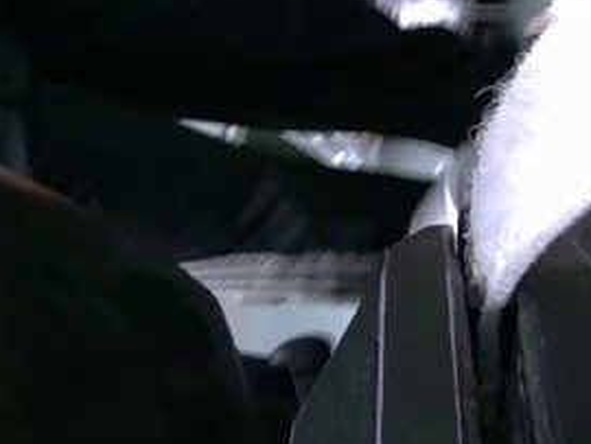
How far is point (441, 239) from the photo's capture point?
0.081m

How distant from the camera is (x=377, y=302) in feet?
0.248

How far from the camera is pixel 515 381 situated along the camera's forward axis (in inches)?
2.71

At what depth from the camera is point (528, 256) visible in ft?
0.239

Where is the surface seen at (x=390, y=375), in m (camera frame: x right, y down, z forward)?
(0.008, 0.012, 0.069)

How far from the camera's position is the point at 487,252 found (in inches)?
2.96

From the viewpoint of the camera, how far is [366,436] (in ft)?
0.212

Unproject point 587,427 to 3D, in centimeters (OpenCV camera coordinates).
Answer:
(2.2, 1.5, 6.2)

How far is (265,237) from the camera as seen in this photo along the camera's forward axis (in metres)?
0.766

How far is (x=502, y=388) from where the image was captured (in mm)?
71

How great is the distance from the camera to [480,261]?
7.5 centimetres
